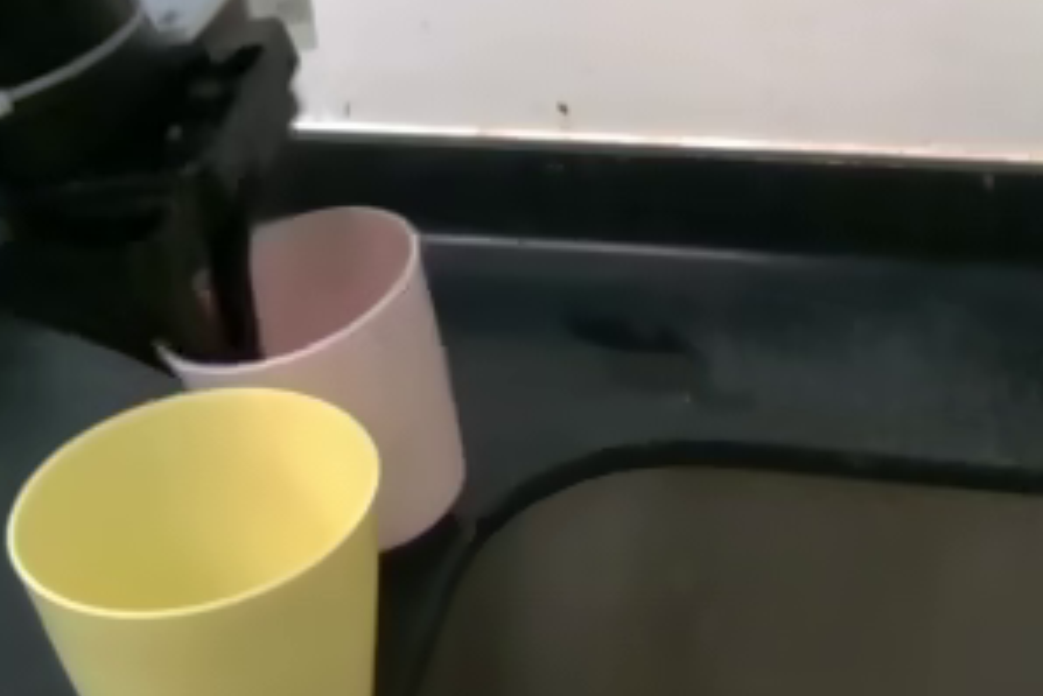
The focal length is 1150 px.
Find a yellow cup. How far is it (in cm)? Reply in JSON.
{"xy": [187, 533], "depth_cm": 28.0}
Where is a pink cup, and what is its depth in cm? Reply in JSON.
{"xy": [344, 358], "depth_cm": 29.6}
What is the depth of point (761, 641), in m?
0.316
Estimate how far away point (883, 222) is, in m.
0.492
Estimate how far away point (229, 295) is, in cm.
30.3
